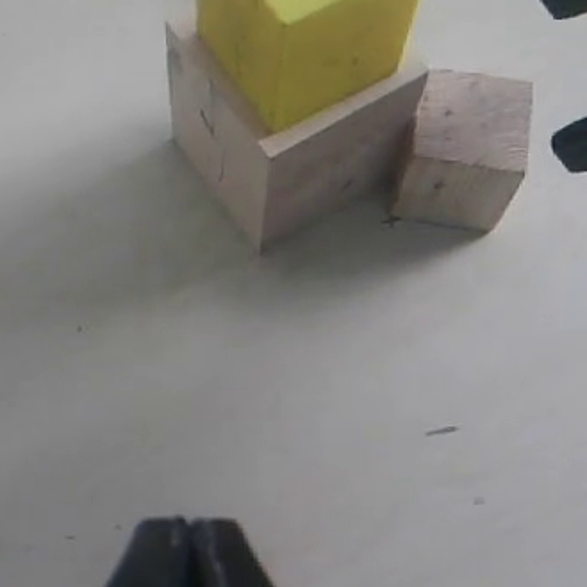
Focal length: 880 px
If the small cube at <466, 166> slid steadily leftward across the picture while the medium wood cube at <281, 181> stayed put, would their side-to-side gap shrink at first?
yes
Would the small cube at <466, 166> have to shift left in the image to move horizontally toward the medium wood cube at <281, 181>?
yes
